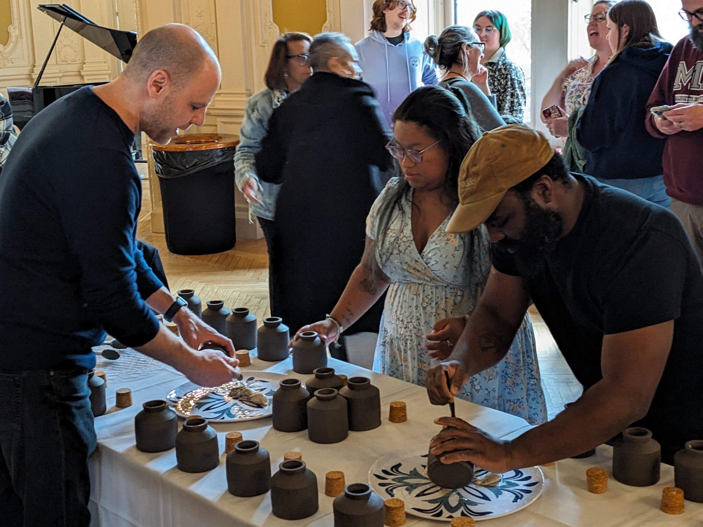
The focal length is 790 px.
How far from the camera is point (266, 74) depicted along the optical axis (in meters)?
3.85

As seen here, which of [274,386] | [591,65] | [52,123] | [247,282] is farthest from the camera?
[247,282]

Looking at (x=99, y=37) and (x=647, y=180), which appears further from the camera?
(x=99, y=37)

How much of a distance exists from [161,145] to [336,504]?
5680 mm

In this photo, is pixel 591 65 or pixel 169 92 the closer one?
pixel 169 92

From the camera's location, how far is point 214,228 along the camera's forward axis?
6824 millimetres

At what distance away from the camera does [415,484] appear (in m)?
1.58

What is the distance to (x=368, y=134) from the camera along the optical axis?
122 inches

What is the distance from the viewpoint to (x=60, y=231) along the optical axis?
1.68 meters

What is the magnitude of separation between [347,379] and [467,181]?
2.30 ft

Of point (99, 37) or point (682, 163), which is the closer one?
point (682, 163)

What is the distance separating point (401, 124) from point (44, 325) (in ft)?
3.69

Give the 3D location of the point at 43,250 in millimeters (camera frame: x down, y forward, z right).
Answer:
(-28, 1689, -662)

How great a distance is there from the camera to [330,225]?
3.10 meters

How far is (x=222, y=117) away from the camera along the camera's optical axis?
23.1 feet

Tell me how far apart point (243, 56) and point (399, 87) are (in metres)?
2.27

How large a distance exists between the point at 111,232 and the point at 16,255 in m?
0.22

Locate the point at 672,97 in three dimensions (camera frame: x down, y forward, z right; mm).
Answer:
(-702, 3328, 1360)

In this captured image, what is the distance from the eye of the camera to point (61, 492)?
1761 mm

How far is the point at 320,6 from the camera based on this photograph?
6.52 meters

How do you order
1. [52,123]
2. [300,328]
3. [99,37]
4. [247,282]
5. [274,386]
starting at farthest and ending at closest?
[99,37], [247,282], [300,328], [274,386], [52,123]

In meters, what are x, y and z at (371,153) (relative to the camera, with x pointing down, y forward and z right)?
(-0.43, 3.12, 0.08)

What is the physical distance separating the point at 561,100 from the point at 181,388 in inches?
135
